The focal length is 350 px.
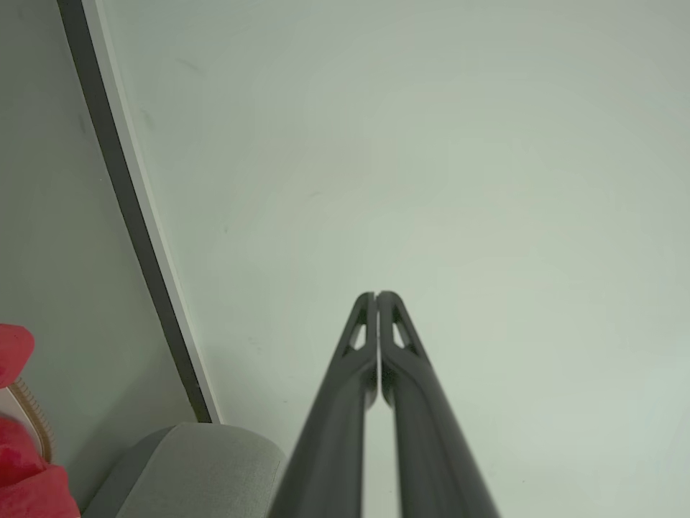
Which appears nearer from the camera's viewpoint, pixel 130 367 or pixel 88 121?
pixel 88 121

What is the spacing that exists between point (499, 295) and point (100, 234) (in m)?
0.779

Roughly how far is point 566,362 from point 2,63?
1137mm

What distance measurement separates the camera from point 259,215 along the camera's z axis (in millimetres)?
680

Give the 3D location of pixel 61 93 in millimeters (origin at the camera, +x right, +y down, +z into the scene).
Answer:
(-446, -260, 569)

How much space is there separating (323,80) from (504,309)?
0.564 meters

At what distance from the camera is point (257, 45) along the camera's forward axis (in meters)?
0.552

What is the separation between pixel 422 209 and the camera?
2.114 ft

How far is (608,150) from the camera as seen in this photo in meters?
0.561

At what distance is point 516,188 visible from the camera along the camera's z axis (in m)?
0.608

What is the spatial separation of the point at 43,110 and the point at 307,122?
39.3 cm

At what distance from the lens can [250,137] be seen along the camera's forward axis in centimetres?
61.6

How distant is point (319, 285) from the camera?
0.738 meters

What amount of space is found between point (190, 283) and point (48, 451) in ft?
1.375

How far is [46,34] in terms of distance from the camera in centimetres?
53.5

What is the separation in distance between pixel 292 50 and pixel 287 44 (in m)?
0.011

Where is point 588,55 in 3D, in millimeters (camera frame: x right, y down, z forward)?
(370, -311, 506)

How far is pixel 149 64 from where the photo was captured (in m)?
0.580

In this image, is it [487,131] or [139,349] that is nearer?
[487,131]

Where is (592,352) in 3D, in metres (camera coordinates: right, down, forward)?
(0.572, 0.216, 0.749)

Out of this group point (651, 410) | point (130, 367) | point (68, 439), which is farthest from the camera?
point (651, 410)

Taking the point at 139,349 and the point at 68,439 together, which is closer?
the point at 68,439

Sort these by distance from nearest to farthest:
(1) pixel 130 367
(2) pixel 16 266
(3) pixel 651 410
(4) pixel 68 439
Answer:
(2) pixel 16 266 < (4) pixel 68 439 < (1) pixel 130 367 < (3) pixel 651 410
